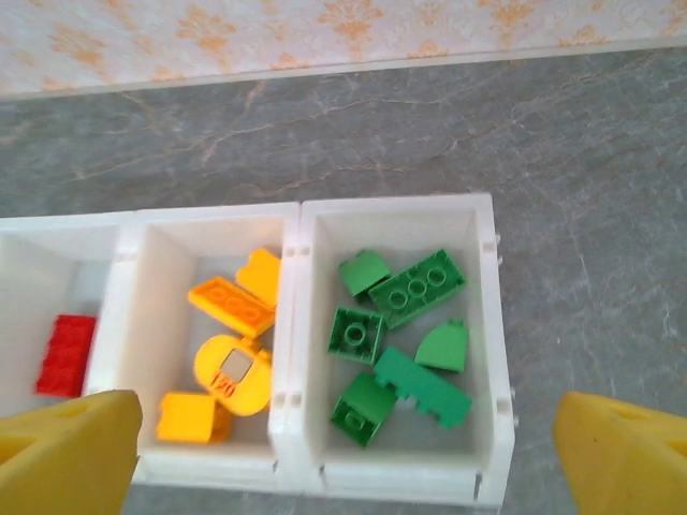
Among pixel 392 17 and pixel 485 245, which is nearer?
pixel 485 245

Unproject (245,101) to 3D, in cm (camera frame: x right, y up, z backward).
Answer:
(-10.2, 15.2, -41.7)

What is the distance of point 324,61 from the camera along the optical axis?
0.430 metres

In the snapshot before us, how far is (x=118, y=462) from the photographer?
0.085m

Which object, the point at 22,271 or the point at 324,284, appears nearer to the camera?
the point at 324,284

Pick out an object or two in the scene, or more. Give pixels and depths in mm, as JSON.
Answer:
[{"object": "containers", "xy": [292, 323], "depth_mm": 250}]

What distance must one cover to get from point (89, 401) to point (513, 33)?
0.436 metres

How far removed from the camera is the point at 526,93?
367 mm

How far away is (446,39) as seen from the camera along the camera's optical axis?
0.399 m

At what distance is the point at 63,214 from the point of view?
16.00 inches

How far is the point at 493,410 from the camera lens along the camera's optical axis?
8.56 inches

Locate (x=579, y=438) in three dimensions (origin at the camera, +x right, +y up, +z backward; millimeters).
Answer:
(47, -38, -85)

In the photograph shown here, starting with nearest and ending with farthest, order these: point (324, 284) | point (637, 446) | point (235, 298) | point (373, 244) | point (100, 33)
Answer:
1. point (637, 446)
2. point (324, 284)
3. point (373, 244)
4. point (235, 298)
5. point (100, 33)

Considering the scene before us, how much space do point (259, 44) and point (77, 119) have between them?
0.214m

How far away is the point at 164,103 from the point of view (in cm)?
43.3

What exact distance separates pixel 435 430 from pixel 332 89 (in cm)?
31.3

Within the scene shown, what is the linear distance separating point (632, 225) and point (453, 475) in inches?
8.93

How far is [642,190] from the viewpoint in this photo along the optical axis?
32.2cm
